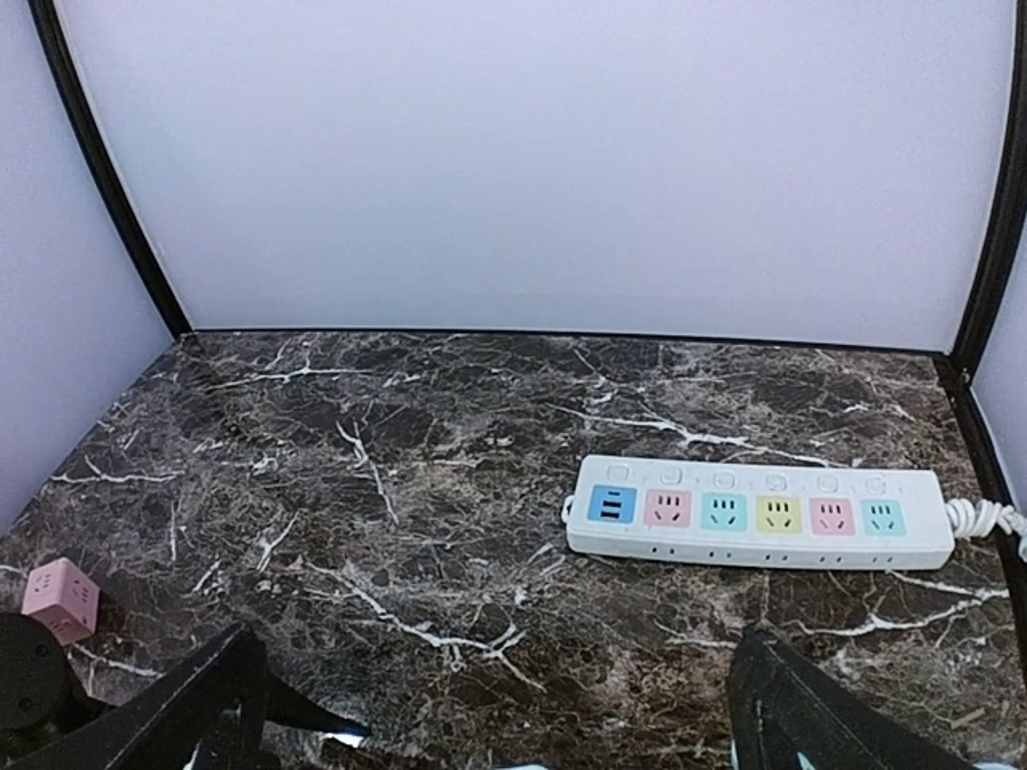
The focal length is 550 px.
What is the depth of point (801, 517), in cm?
35.0
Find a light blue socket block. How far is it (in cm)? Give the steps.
Pixel: (612, 506)
Endpoints: (590, 502), (633, 507)
Apparent size = sqrt((633 - 590)^2 + (507 - 502)^2) = 43 px
Real size: about 3.3 cm
Distance = focal length * real size / apparent size = 550 * 3.3 / 43 = 42.2 cm
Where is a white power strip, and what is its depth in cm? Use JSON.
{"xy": [644, 509], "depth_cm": 38.9}
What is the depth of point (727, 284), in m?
0.552
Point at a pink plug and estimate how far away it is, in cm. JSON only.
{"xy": [61, 597], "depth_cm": 37.2}
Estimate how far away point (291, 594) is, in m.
0.418
